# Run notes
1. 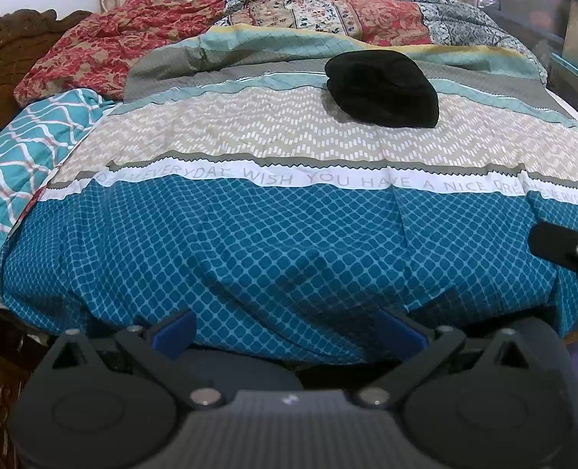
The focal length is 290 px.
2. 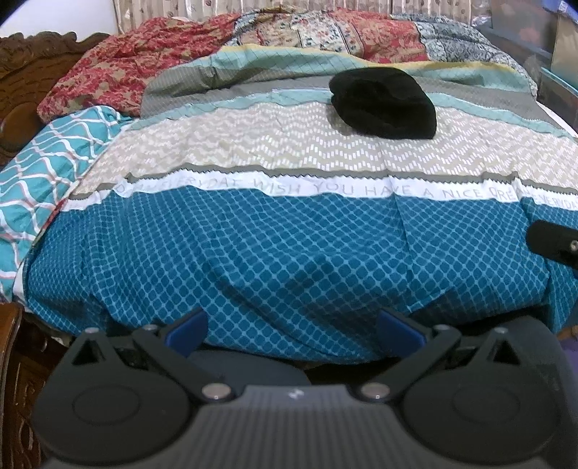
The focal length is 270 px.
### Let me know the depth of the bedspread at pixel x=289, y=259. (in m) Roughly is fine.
Approximately 0.25 m.

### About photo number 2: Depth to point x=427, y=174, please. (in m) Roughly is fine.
Approximately 0.34 m.

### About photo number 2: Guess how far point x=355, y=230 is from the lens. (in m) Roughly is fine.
Approximately 0.29 m.

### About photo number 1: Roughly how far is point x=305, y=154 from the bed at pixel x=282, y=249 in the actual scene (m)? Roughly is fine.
Approximately 0.17 m.

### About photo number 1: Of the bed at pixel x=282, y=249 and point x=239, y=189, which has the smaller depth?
The bed at pixel x=282, y=249.

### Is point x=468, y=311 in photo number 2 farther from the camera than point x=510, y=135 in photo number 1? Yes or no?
No.

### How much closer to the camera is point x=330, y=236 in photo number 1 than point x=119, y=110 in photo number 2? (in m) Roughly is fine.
0.36 m.

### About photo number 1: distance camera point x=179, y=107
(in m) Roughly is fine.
Approximately 0.54 m.

